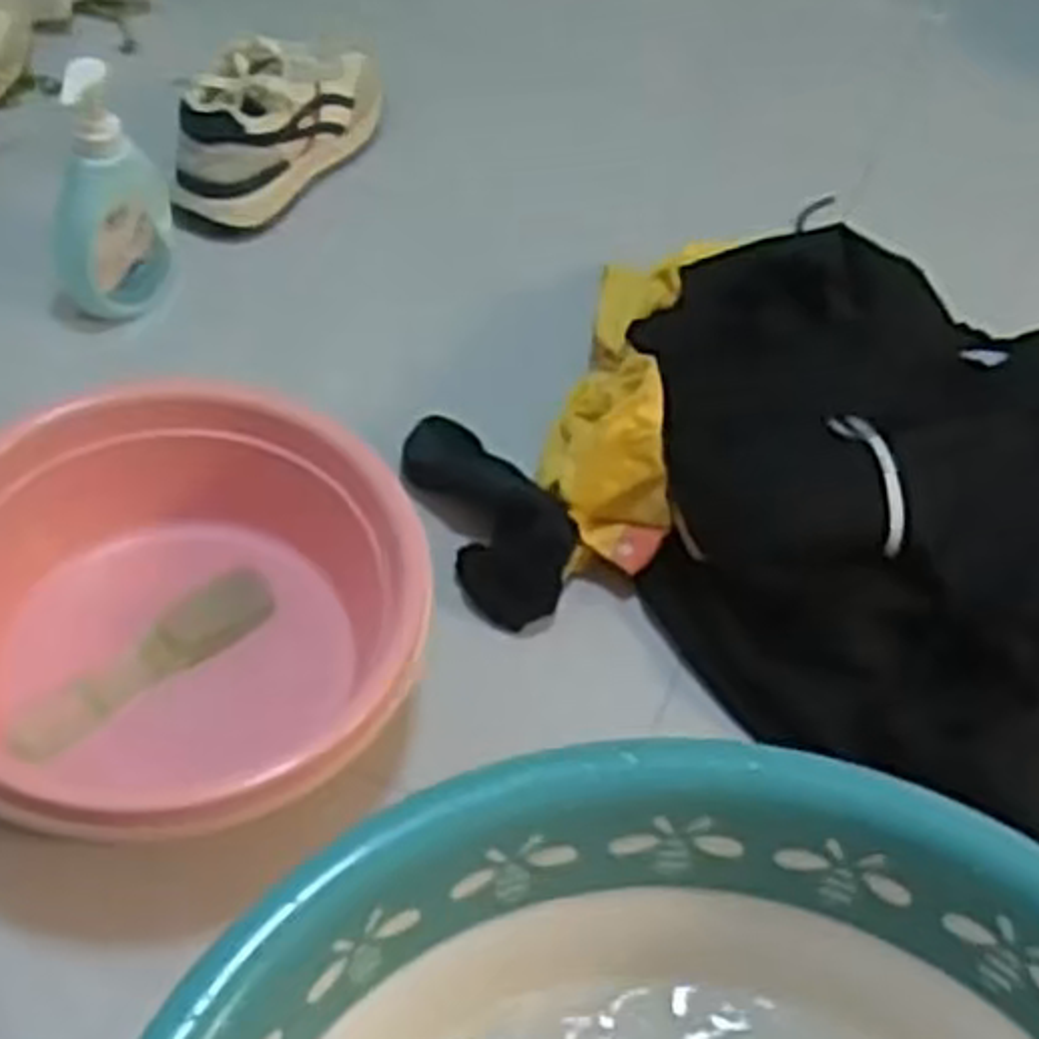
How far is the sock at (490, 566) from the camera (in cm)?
98.9
